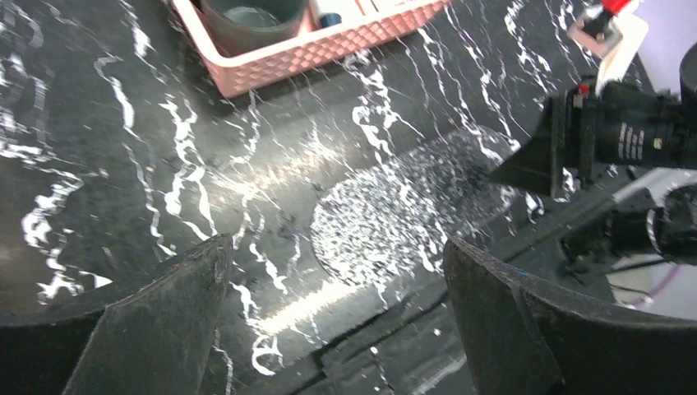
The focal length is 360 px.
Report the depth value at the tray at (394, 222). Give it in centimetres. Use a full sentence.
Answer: The distance between the lens and the tray at (394, 222) is 39.9 cm.
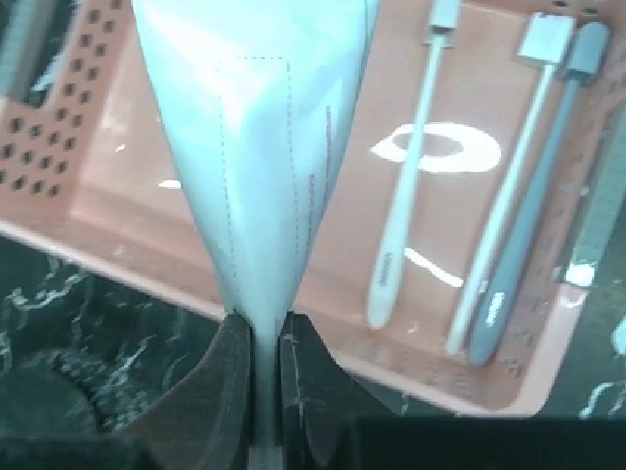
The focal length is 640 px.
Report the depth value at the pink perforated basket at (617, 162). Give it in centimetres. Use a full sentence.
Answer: The distance between the lens and the pink perforated basket at (617, 162) is 26.3 cm.
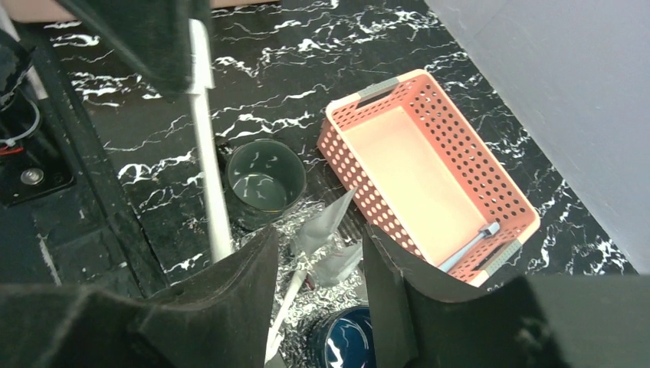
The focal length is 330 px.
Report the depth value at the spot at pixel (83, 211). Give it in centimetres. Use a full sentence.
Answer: The distance between the lens and the spot at pixel (83, 211) is 38.1 cm.
